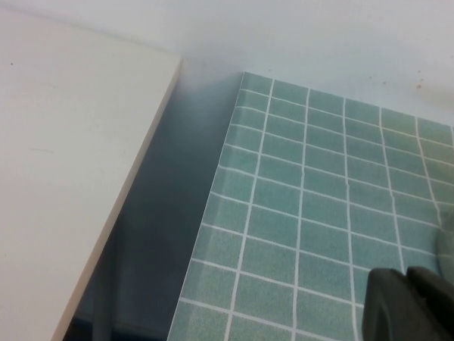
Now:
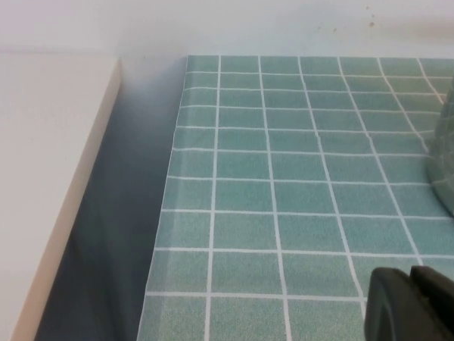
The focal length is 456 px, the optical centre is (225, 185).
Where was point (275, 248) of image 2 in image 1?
[292, 283]
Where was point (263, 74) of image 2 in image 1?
[309, 108]
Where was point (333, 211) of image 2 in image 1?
[347, 261]
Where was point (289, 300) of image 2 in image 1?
[297, 334]
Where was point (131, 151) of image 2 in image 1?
[168, 142]
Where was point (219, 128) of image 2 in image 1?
[262, 154]
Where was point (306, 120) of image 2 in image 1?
[340, 165]
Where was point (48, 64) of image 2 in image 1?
[116, 50]
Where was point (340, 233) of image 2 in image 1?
[350, 282]
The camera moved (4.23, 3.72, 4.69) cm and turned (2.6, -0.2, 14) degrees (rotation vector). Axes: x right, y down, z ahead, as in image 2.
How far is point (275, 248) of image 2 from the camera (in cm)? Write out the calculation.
Match in image 1: (292, 283)
Lens distortion: small
Without the rotation = (292, 283) rotated by (-2.6, 0.2, -14) degrees = (319, 285)
Parallax in x = 319 - 275 = 44 px
Pixels from centre = 319 - 225 = 94 px
Depth = (focal length * move right - pixels from centre * move ahead) / parallax = (456 * 4.23 - 94 * 4.69) / 44 = (1928.88 - 440.86) / 44 = 1488.02 / 44 = 33.8 cm
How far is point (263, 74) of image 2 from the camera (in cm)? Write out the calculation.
Match in image 1: (309, 108)
Lens distortion: small
Without the rotation = (309, 108) rotated by (-2.6, 0.2, -14) degrees = (292, 111)
Parallax in y = 111 - 74 = 37 px
Pixels from centre = 111 - 185 = -74 px
Depth = (focal length * move down - pixels from centre * move ahead) / parallax = (456 * 3.72 - (-74) * 4.69) / 37 = (1696.32 - (-347.06)) / 37 = 2043.38 / 37 = 55.2 cm
